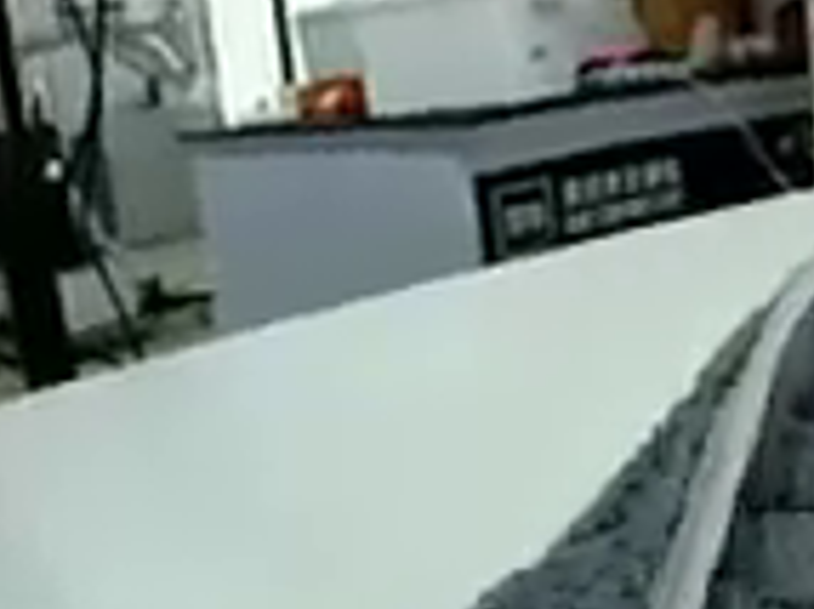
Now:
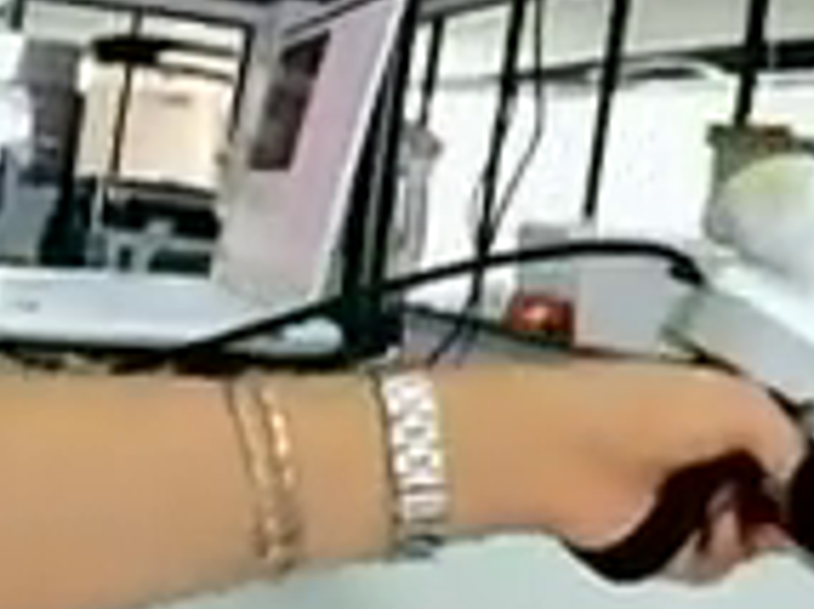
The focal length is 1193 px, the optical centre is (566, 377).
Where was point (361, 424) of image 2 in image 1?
moved
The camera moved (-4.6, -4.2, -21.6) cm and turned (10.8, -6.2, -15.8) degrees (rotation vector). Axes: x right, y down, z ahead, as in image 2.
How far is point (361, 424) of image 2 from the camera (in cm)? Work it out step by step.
Same point in image 1: it moved, so can't triangulate
Depth by eye ≈ 34.9 cm
